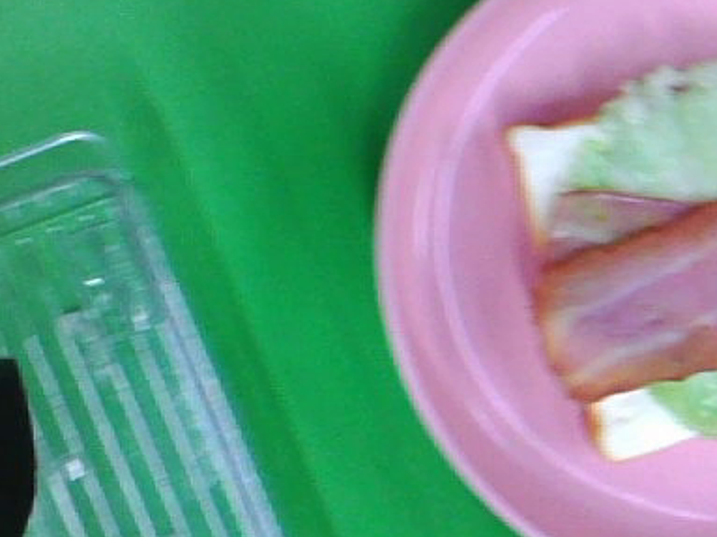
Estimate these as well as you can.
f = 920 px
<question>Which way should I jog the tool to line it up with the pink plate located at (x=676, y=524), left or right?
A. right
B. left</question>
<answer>A. right</answer>
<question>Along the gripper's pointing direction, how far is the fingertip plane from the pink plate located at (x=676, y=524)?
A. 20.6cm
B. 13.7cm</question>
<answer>B. 13.7cm</answer>
